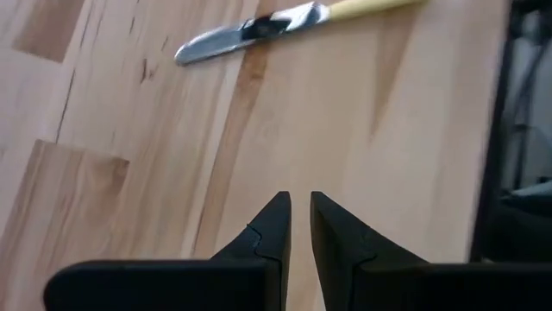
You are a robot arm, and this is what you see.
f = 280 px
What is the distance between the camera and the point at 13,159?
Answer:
13.4 cm
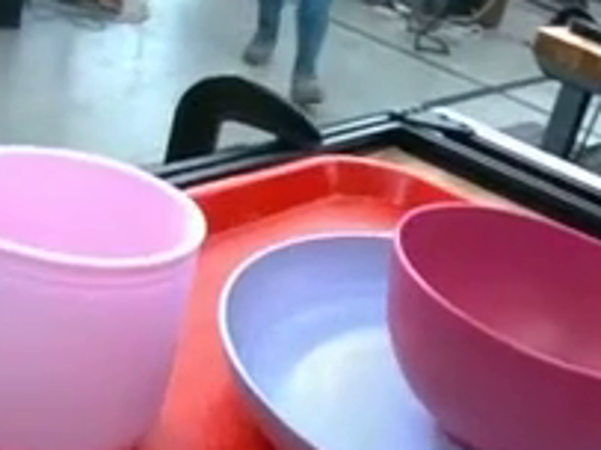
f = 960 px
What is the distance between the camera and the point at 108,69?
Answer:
385.9 cm
